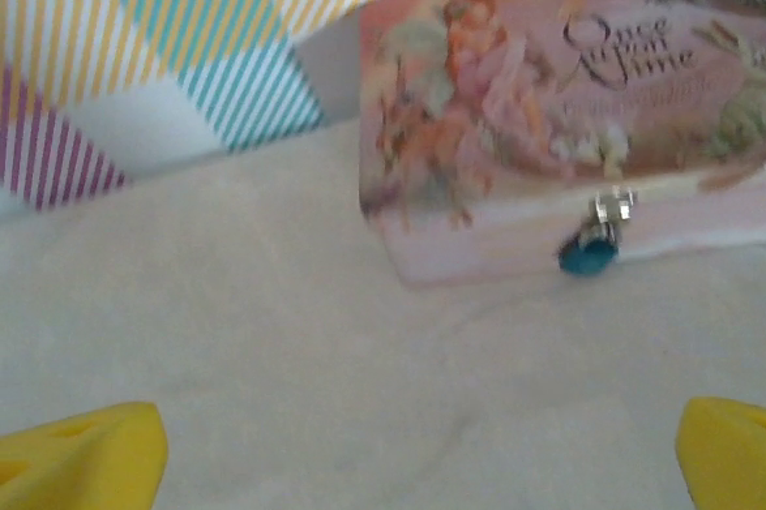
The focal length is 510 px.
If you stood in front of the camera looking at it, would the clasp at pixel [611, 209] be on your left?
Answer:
yes
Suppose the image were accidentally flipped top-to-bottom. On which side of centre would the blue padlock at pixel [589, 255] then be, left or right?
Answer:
right
